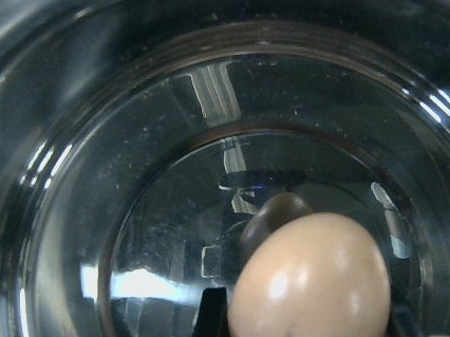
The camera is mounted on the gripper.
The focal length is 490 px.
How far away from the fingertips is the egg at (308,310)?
39mm
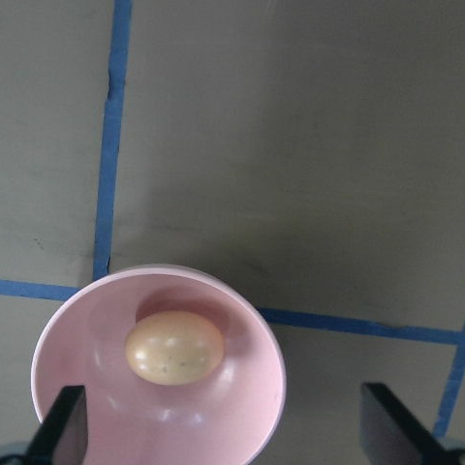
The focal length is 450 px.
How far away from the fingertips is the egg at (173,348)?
92mm
